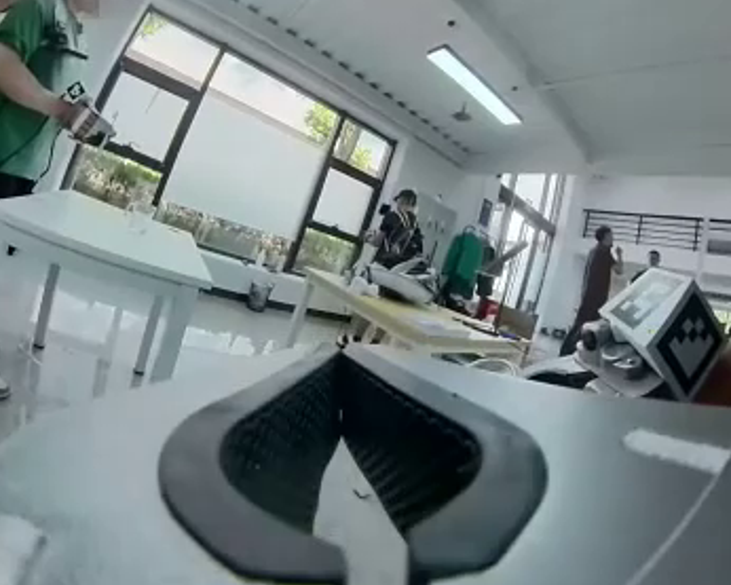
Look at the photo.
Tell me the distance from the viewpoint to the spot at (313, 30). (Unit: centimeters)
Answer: 234.6 centimeters.
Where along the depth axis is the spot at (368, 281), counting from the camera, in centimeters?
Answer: 176.1 centimeters.
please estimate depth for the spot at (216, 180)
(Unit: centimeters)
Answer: 295.1 centimeters.
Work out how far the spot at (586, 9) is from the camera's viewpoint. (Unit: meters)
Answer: 1.311 meters.
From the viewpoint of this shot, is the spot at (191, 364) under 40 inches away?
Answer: No.
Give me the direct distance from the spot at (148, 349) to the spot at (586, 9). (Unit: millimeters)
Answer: 3234 millimeters.
